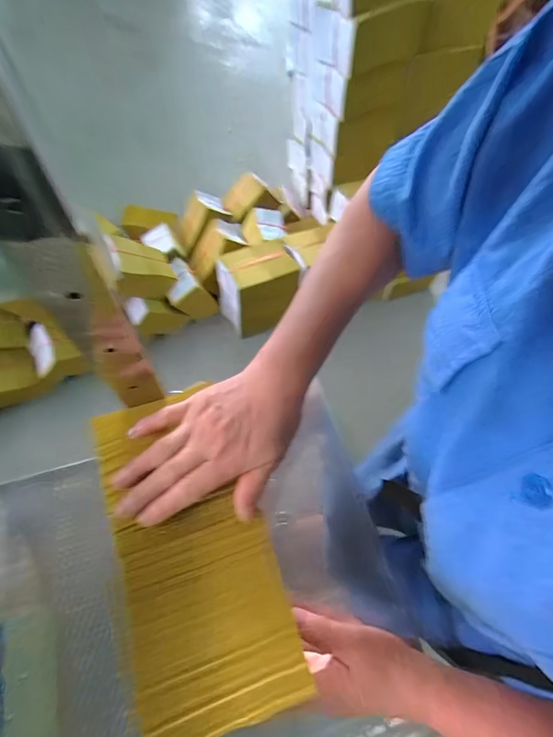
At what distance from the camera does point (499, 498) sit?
0.20 m

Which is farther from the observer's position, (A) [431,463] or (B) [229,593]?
(B) [229,593]

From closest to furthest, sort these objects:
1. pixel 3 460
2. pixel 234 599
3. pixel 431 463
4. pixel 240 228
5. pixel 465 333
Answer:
1. pixel 465 333
2. pixel 431 463
3. pixel 234 599
4. pixel 3 460
5. pixel 240 228

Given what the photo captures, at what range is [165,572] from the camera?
284 millimetres

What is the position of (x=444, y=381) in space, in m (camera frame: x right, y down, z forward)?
(0.108, 0.008, 0.234)

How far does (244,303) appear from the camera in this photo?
1.24m

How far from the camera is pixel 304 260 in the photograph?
1.27 metres

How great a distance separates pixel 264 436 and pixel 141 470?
0.351 ft

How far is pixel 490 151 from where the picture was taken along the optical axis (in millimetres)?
233

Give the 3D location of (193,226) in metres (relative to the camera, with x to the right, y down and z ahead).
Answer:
(-0.311, -0.533, 1.364)

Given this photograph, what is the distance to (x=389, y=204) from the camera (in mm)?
311

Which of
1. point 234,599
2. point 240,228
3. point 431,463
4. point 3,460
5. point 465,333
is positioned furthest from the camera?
point 240,228

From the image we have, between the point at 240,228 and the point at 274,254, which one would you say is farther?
the point at 240,228

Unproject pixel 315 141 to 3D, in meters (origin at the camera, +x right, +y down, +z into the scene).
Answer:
(0.135, -0.776, 1.241)

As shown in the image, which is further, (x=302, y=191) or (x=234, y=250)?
(x=302, y=191)

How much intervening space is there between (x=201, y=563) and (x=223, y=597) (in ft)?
0.10

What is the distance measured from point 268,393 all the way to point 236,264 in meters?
0.99

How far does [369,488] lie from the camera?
2.094 feet

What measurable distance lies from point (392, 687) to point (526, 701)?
9.7 centimetres

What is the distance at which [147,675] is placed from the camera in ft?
0.83

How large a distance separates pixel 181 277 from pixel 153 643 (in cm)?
117.4

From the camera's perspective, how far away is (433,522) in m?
0.23

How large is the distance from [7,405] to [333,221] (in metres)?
1.33
